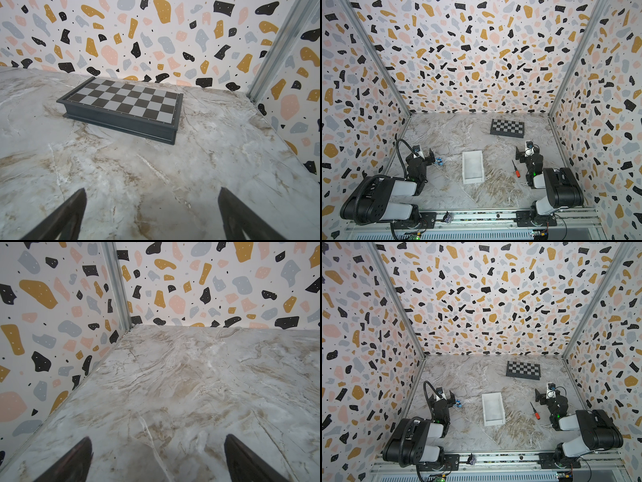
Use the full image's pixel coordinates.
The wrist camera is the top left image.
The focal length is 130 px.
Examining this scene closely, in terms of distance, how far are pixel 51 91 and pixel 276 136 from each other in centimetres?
56.3

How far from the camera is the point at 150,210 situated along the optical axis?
0.174m

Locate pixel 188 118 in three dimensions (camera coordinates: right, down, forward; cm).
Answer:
(6.7, -0.4, 32.3)

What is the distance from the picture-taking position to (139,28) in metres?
0.394

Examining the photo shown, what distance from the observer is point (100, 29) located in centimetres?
39.9

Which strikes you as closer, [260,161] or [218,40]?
[260,161]

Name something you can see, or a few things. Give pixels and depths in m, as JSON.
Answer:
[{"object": "black-and-grey checkered board", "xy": [124, 104], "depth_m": 0.276}]

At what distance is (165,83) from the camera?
488mm

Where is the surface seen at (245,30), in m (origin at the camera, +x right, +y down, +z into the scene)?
(0.239, -0.235, 0.388)

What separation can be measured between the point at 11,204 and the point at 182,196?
219 mm

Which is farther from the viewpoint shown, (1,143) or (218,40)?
(218,40)

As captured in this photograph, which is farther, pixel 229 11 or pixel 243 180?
pixel 229 11

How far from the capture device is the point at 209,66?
44.9 centimetres

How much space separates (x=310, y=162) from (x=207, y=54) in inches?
13.77

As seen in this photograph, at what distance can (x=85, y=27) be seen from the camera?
0.396 meters

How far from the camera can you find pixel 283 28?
37.9 centimetres

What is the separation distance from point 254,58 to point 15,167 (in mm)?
612

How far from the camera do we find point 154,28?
1.292ft
